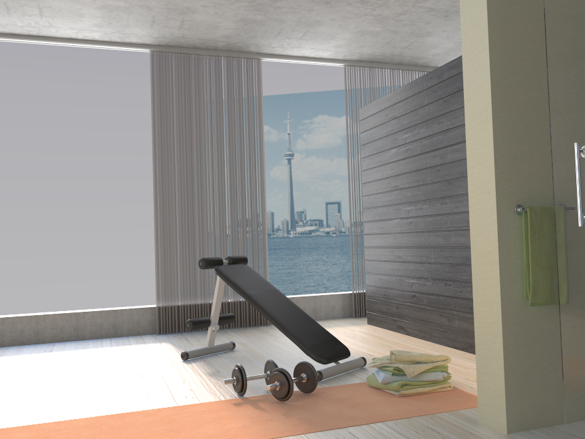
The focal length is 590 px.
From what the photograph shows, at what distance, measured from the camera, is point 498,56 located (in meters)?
2.55

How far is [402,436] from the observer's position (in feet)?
8.24

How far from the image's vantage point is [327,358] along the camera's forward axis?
365 cm

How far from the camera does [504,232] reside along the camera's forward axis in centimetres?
253

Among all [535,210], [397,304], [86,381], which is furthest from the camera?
[397,304]

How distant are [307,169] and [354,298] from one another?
29.7m

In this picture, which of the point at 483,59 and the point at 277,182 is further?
the point at 277,182

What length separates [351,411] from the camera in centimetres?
290

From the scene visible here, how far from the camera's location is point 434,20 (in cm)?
523

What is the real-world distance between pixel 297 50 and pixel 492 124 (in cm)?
375

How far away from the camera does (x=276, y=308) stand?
13.1 feet

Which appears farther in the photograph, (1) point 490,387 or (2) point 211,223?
(2) point 211,223

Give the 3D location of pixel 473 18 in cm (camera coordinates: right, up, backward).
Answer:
(82, 91, -264)

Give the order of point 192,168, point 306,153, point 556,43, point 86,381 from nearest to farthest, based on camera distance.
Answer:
1. point 556,43
2. point 86,381
3. point 192,168
4. point 306,153

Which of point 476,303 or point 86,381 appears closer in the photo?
point 476,303

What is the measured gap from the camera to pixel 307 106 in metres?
35.8

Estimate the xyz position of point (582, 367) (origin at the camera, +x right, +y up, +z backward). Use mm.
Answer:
(1053, -537, -2116)

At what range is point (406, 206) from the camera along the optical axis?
5030mm

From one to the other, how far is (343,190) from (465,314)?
3117cm

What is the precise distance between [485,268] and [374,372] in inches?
43.6

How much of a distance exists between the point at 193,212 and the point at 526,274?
3.87 meters

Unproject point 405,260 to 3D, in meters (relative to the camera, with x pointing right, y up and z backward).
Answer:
(0.98, -0.36, -5.06)

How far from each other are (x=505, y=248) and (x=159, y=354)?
9.93ft
